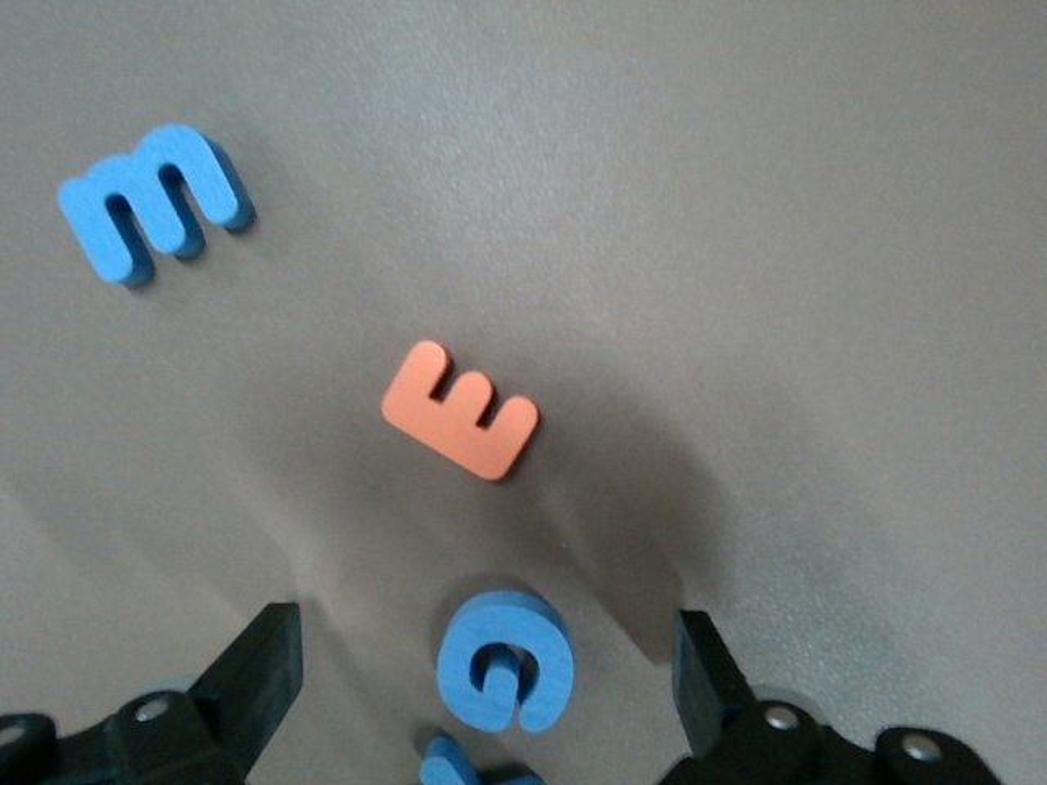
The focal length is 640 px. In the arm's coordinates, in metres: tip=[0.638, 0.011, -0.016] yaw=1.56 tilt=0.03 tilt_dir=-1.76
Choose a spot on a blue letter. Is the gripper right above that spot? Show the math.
Blue letter: pixel (506, 659)
Where the gripper would land: (488, 639)
Error right in the image: about 0.006 m
Error up in the image: about 0.002 m
Image right, in the arm's axes = (cos(yaw), sin(yaw)) = (cos(1.56), sin(1.56)) = (0.011, 1.000)
Image up, in the arm's axes = (-sin(yaw), cos(yaw)) = (-1.000, 0.011)
Move = error right * image right + error up * image up = 0.006 * (0.011, 1.000) + 0.002 * (-1.000, 0.011) = (-0.002, 0.006) m
Goal = tip + move = (0.638, 0.011) + (-0.002, 0.006) = (0.636, 0.017) m
Length of the move = sqrt((-0.002)^2 + 0.006^2) = 0.006 m
Lined up (within 0.02 m)? 0.006 < 0.02, so yes
